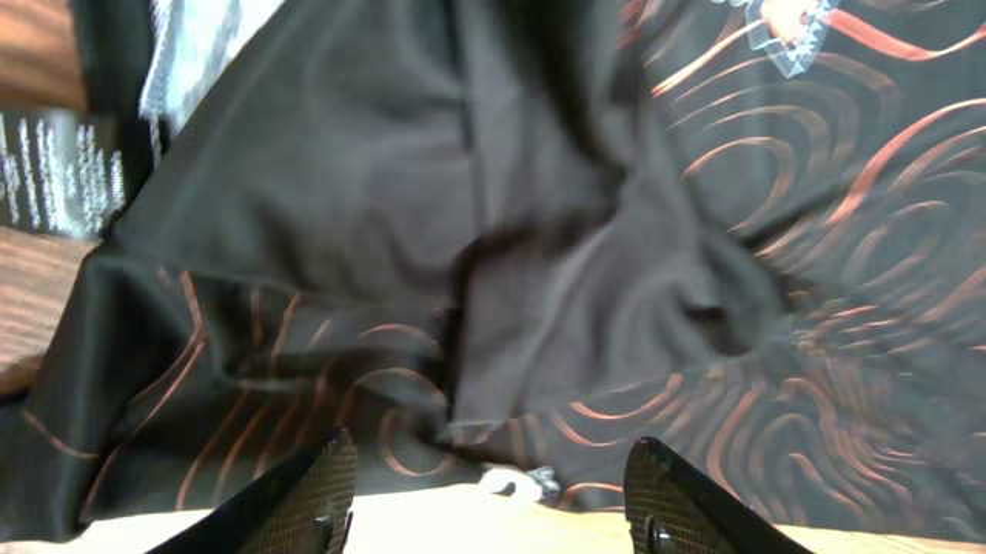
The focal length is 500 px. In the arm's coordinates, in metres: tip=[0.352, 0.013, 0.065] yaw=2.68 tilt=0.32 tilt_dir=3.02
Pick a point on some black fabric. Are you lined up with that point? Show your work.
Black fabric: at (515, 237)
Going straight down, the gripper lands at: (423, 304)
Error right in the image ~ 0.031 m
Error up in the image ~ 0.021 m
Image right, in the arm's axes = (cos(yaw), sin(yaw)) = (cos(2.68), sin(2.68)) = (-0.895, 0.445)
Image up, in the arm's axes = (-sin(yaw), cos(yaw)) = (-0.445, -0.895)
Move = error right * image right + error up * image up = 0.031 * (-0.895, 0.445) + 0.021 * (-0.445, -0.895) = (-0.037, -0.005) m
New position = tip + move = (0.352, 0.013) + (-0.037, -0.005) = (0.315, 0.008) m
Distance to move = sqrt((-0.037)**2 + (-0.005)**2) = 0.037 m
Lined up (within 0.02 m)? 0.037 >= 0.02, so no
